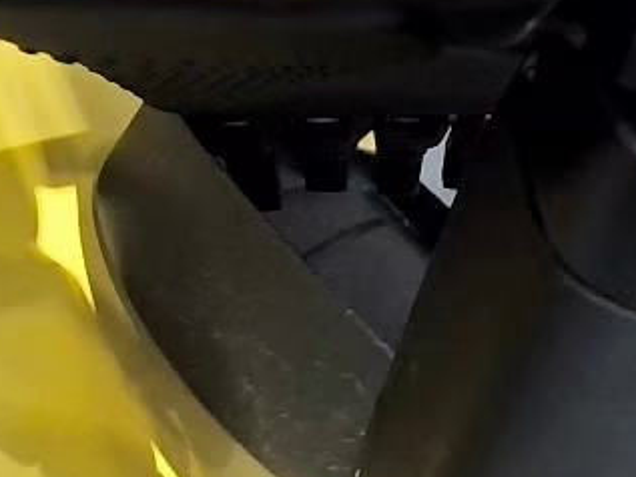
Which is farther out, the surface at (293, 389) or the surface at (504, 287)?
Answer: The surface at (293, 389)
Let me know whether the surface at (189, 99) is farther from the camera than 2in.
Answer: Yes
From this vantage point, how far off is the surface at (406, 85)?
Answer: Around 2.8in
